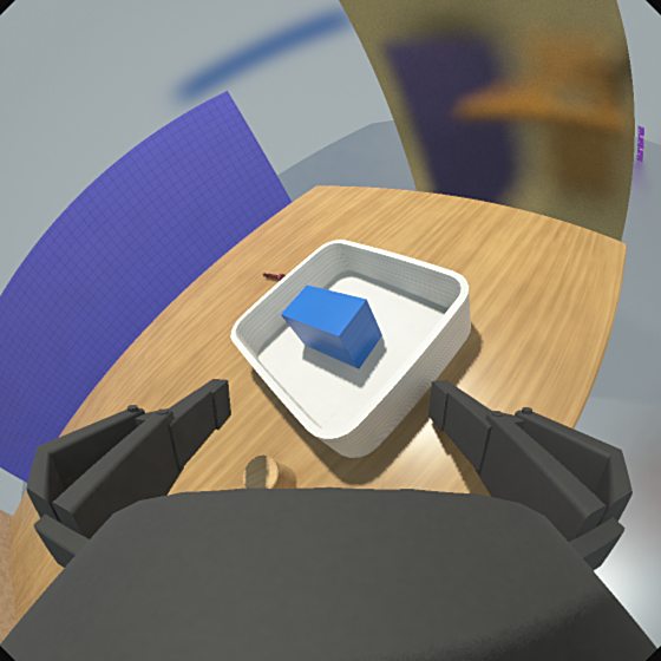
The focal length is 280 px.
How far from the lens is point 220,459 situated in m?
0.190

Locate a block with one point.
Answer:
[334,324]

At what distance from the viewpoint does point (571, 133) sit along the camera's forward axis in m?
0.266

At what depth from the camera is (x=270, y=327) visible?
24.9 centimetres

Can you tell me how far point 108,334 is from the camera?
0.507 m

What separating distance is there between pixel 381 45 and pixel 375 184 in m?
2.129

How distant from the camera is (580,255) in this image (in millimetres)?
167

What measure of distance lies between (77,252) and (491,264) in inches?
27.04

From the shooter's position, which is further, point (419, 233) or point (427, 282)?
point (419, 233)

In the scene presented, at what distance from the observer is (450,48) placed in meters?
0.298

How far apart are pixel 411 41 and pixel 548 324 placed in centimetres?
58.6

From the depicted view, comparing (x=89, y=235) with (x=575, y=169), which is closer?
(x=575, y=169)

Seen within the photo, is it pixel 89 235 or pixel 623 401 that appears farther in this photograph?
pixel 623 401

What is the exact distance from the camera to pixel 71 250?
1.281 ft

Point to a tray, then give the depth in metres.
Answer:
[345, 386], 0.187 metres

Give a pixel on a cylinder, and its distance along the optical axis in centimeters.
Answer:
(268, 473), 14.5 centimeters

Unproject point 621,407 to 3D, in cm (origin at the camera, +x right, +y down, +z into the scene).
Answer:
(98.2, 26.1, 56.9)

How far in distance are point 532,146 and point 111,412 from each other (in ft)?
2.673

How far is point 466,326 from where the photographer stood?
16.5 centimetres

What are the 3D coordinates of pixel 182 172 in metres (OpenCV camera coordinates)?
(-0.311, -0.330, 0.475)
